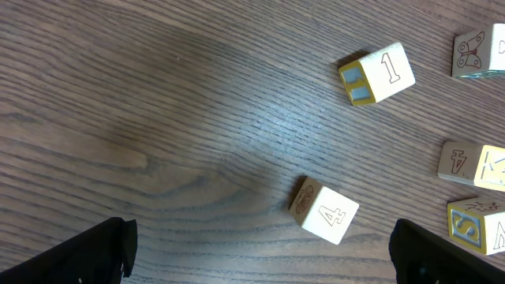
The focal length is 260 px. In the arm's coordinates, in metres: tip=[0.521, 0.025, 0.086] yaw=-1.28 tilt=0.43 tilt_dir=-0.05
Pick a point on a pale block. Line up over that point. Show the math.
Pale block: pixel (323, 210)
Where the gripper would land: (233, 184)
Error right in the picture ≈ 0.056 m
Error up in the picture ≈ -0.012 m
Picture right, in the arm's axes = (cos(yaw), sin(yaw)) = (cos(-1.28), sin(-1.28)) = (0.287, -0.958)
Picture up, in the arm's axes = (-sin(yaw), cos(yaw)) = (0.958, 0.287)
Move = error right · picture right + error up · picture up = 0.056 · (0.287, -0.958) + (-0.012) · (0.958, 0.287) = (0.005, -0.057) m
New position = tip + move = (0.521, 0.025) + (0.005, -0.057) = (0.526, -0.032) m
Distance to move = √(0.005² + (-0.057)²) = 0.057 m
Lined up to begin with (within 0.02 m)? 0.057 ≥ 0.02, so no
